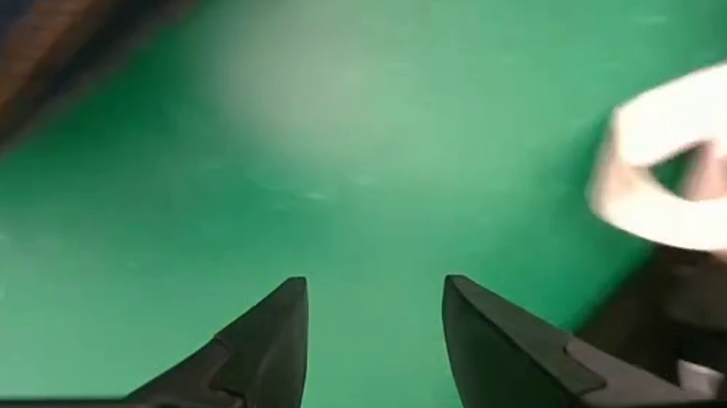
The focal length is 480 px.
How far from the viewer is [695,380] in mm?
184

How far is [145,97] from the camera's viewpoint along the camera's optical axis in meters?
0.148

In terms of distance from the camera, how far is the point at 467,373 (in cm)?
9.9

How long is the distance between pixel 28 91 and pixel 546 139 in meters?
0.179

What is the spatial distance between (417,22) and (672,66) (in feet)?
0.357

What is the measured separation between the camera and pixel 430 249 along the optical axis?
0.179 metres

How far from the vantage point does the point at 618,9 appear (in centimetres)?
18.7

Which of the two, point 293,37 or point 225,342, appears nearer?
point 225,342

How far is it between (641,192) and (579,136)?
30 millimetres

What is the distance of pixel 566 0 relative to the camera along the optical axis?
0.181 metres

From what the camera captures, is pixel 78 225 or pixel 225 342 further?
pixel 78 225

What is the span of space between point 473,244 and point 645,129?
80mm

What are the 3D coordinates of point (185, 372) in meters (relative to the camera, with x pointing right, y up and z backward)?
(-0.023, -0.022, -0.060)

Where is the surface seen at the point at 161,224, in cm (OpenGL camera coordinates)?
(-6.7, -0.7, -15.4)

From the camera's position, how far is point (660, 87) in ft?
0.640

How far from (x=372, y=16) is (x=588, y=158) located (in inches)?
4.01

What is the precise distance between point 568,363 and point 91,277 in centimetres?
14.6

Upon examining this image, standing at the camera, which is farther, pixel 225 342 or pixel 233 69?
pixel 233 69

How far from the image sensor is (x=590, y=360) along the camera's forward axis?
66mm

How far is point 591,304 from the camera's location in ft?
0.660

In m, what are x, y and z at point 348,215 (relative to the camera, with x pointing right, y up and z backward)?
(-0.005, -0.004, -0.170)
